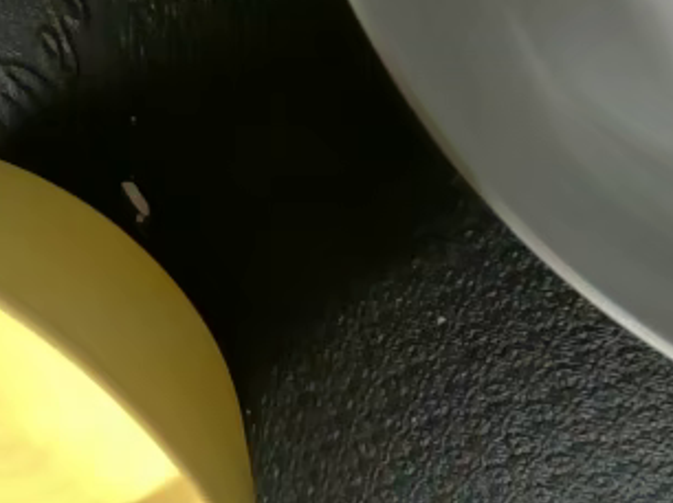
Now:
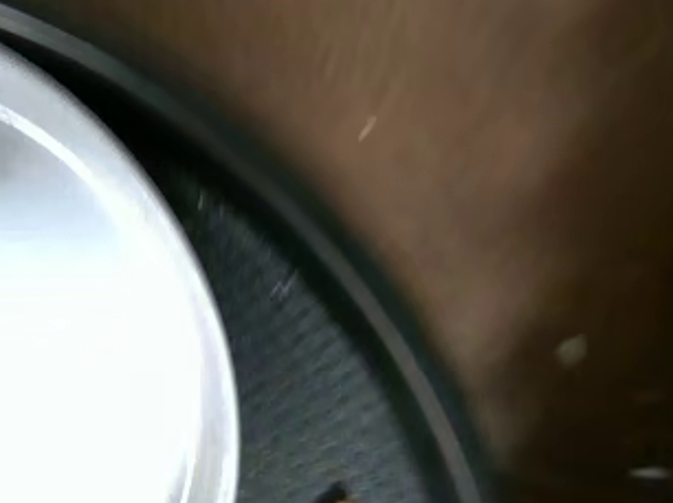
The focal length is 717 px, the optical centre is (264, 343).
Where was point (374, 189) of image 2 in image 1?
out of view
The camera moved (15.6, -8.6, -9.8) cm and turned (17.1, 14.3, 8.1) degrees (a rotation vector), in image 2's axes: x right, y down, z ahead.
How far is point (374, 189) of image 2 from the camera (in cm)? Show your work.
In image 1: out of view, so can't triangulate
Estimated depth: about 17.2 cm
